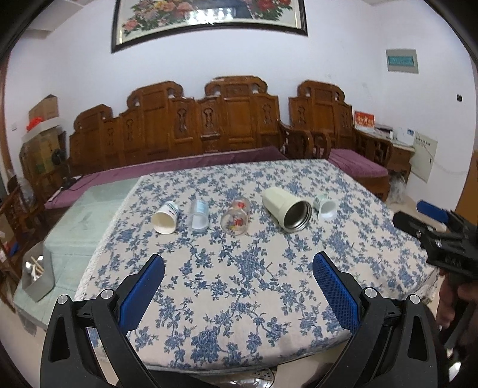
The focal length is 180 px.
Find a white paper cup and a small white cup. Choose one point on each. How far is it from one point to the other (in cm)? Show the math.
White paper cup: pixel (165, 217), depth ≈ 45.4 cm
Small white cup: pixel (324, 206), depth ≈ 50.3 cm
Offset in the image plane ≈ 44.7 cm
Depth offset = 50.3 - 45.4 = 4.9 cm
Distance = √(offset in the image plane² + depth offset²) = √(44.7² + 4.9²) = 45.0 cm
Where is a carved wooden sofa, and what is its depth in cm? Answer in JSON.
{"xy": [208, 125], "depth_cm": 140.1}
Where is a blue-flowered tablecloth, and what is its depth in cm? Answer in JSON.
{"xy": [239, 283], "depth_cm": 33.8}
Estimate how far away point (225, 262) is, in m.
0.386
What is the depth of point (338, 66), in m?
1.238
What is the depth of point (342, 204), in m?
0.559
